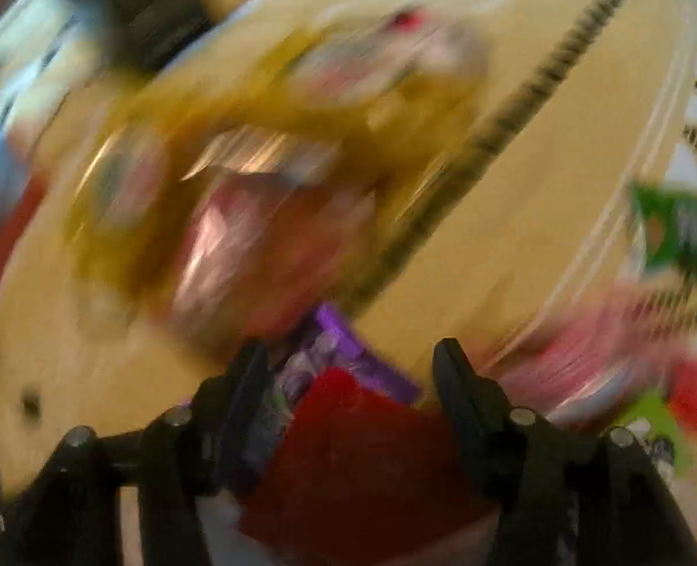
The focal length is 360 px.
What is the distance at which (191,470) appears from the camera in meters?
0.065

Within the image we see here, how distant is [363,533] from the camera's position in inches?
3.74

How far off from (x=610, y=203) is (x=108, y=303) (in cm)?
24.1

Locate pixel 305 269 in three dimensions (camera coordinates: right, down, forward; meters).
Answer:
(-0.016, -0.005, 0.131)

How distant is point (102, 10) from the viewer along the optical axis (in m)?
0.118

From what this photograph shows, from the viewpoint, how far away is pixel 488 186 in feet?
0.459

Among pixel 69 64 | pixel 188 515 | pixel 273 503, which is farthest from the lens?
pixel 69 64

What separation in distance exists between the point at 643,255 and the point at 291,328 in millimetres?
159

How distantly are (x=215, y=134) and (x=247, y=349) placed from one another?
3.43 inches

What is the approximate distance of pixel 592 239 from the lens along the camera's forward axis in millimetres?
129

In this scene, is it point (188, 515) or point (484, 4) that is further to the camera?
point (484, 4)

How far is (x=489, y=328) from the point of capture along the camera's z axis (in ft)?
0.418

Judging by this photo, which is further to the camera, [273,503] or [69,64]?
[69,64]

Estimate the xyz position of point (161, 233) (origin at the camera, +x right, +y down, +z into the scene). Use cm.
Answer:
(-7.7, -2.0, 13.2)

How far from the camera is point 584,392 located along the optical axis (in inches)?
4.20

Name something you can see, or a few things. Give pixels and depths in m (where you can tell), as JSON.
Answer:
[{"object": "red packet", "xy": [349, 462]}, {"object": "purple packet", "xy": [349, 350], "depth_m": 0.130}]

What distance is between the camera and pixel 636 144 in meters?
0.132

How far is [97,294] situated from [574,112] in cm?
25.4
